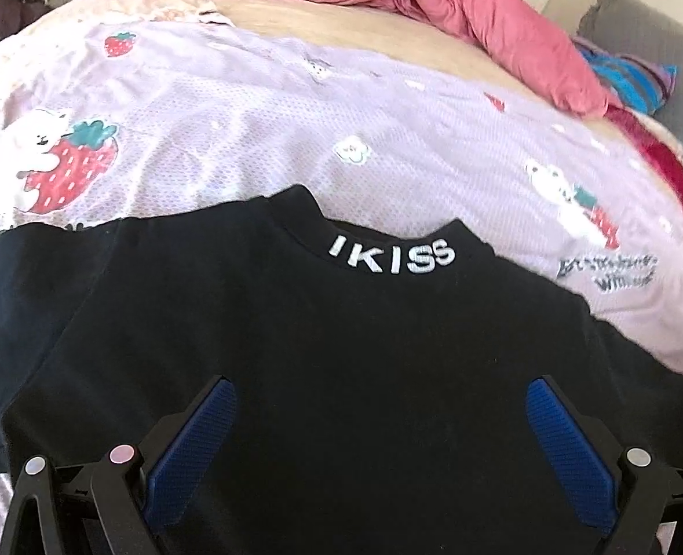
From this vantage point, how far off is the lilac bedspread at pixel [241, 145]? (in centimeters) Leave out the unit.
27.8
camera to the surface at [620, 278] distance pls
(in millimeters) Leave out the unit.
306
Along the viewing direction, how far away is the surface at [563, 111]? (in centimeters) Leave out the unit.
64.8
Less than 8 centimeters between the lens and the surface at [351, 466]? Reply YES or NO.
NO
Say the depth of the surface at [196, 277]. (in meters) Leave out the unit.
0.192
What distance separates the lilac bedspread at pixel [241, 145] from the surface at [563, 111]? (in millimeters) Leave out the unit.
752
